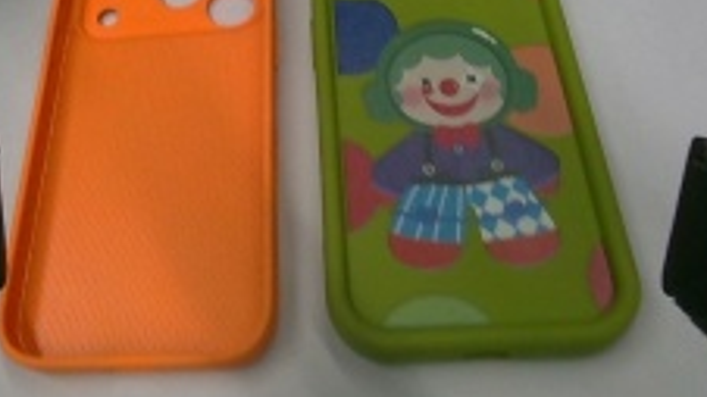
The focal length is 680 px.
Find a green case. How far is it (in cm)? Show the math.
Location: (480, 264)
Edge pixels: (324, 132), (589, 117)
Size in pixels = √((589 - 324)² + (132 - 117)²) = 265 px
Real size ≈ 7.2 cm
Distance from the camera = focal length × real size / size in pixels = 680 × 7.2 / 265 = 18.5 cm
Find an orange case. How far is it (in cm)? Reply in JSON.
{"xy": [139, 292], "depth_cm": 18.9}
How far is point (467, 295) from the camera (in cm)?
16.7
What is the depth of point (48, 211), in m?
0.21
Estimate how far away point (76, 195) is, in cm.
20.7
